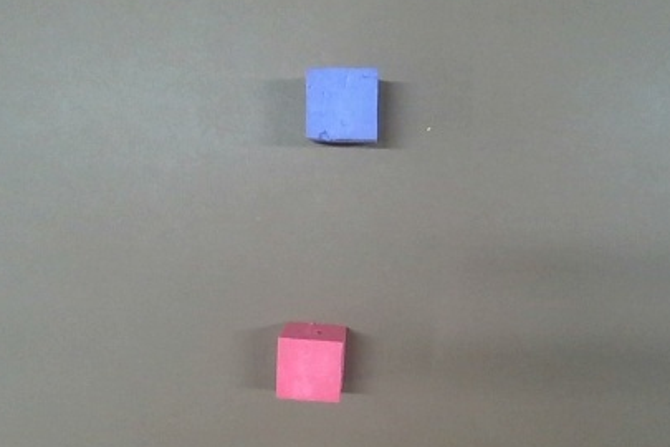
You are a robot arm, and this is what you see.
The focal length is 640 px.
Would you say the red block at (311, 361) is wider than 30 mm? Yes
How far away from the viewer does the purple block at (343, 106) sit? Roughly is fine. 546 mm
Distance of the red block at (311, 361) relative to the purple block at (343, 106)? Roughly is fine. 227 mm
